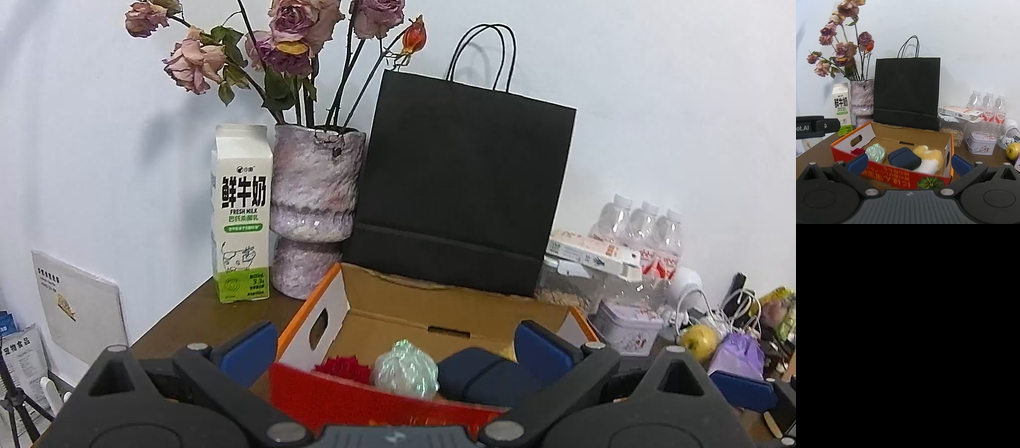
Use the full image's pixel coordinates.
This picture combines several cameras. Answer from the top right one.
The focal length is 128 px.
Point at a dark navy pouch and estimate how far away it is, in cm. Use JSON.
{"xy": [904, 158], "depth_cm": 29.6}
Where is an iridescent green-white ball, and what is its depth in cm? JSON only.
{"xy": [875, 152], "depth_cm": 34.1}
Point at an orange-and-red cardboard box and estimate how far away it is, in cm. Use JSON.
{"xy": [892, 174], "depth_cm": 26.3}
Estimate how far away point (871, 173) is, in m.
0.28
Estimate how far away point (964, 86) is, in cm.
49.0
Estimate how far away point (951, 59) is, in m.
0.47
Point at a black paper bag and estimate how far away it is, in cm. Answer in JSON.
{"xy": [907, 93], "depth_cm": 44.4}
